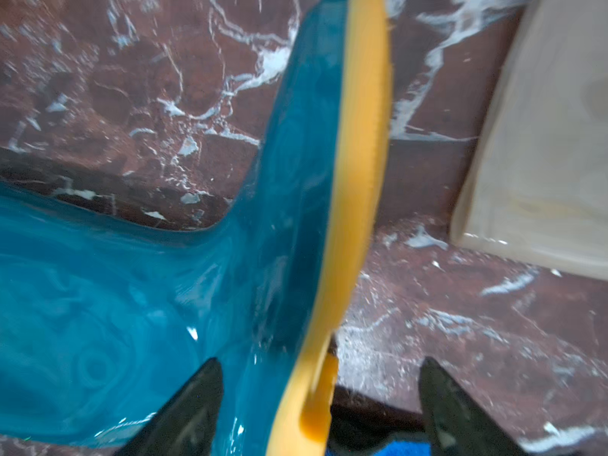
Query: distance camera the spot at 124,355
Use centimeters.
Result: Approximately 15.3 centimeters.
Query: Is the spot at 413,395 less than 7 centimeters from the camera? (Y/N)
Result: N
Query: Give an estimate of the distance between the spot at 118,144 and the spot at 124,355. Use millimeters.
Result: I get 125 millimeters.
